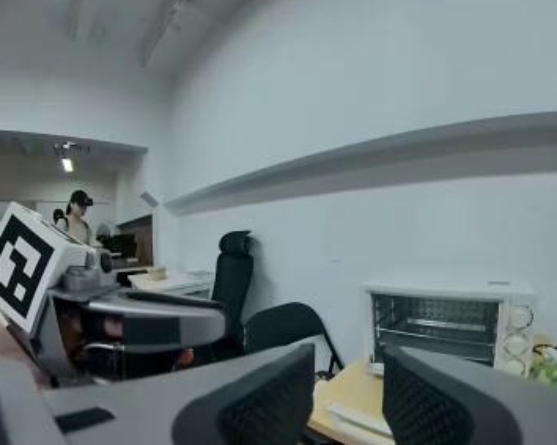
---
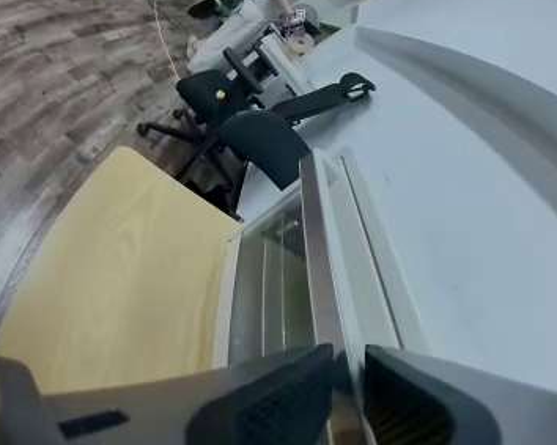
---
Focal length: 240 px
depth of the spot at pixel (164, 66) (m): 1.79
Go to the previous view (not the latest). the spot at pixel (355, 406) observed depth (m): 0.45
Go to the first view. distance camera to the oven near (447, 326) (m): 0.61
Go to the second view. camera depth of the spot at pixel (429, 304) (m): 0.47
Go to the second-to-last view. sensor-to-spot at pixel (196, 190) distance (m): 2.09
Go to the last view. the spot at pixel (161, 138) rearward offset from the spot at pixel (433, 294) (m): 0.97
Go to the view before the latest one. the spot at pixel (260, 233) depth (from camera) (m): 1.62
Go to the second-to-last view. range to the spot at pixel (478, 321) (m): 0.54
